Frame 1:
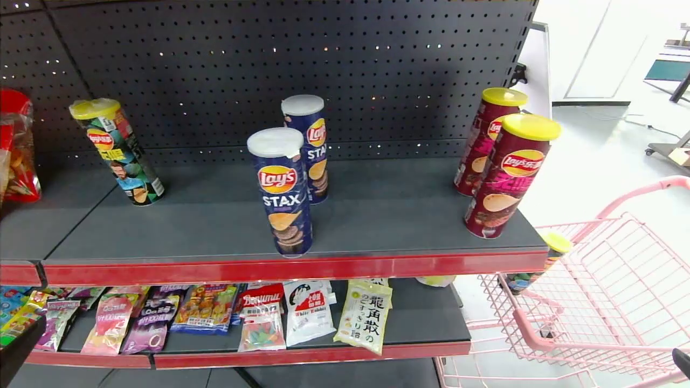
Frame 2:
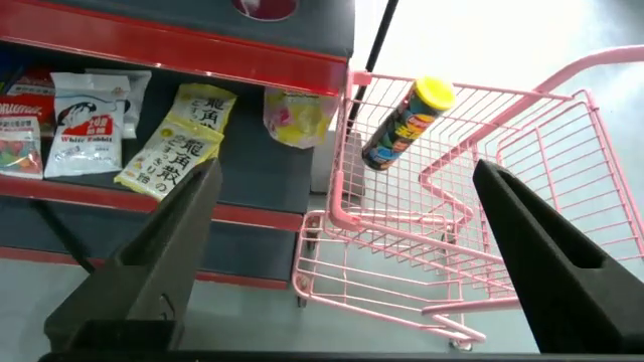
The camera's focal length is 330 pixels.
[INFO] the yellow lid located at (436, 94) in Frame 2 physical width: 64 mm
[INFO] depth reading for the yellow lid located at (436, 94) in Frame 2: 481 mm
